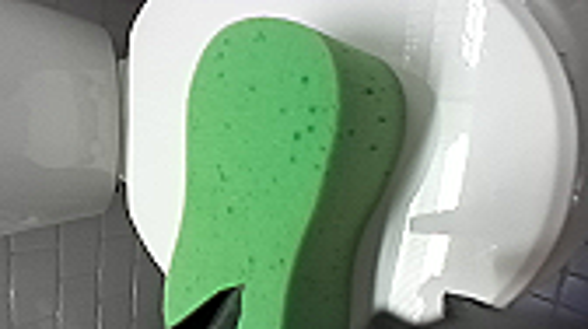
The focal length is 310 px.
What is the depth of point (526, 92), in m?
0.131
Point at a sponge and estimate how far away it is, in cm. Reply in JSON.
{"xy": [264, 159], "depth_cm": 15.0}
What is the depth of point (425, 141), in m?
0.159
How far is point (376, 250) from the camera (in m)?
0.179
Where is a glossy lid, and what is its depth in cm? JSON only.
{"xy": [491, 131], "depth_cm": 14.0}
